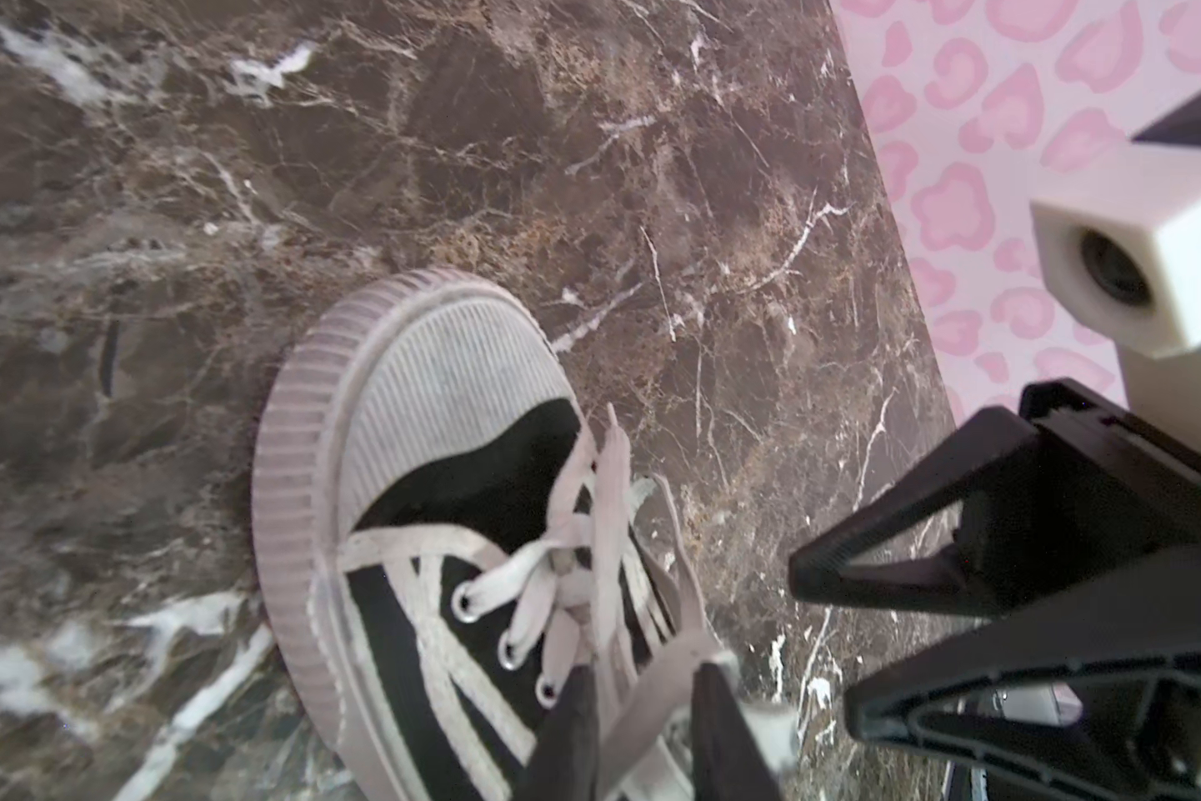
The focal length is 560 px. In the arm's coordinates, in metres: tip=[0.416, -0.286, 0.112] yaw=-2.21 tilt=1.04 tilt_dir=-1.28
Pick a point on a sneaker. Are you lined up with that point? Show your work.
Sneaker: pixel (455, 568)
Where the gripper would land if lowered straight down: (458, 661)
Error right in the picture ≈ -0.001 m
Error up in the picture ≈ 0.019 m
Picture right, in the arm's axes = (cos(yaw), sin(yaw)) = (cos(-2.21), sin(-2.21)) = (-0.597, -0.803)
Picture up, in the arm's axes = (-sin(yaw), cos(yaw)) = (0.803, -0.597)
Move = error right × picture right + error up × picture up = -0.001 × (-0.597, -0.803) + 0.019 × (0.803, -0.597) = (0.016, -0.011) m
Goal = tip + move = (0.416, -0.286) + (0.016, -0.011) = (0.432, -0.297) m
Distance to move = √(0.016² + (-0.011)²) = 0.019 m
Lined up (within 0.02 m)? 0.019 < 0.02, so yes
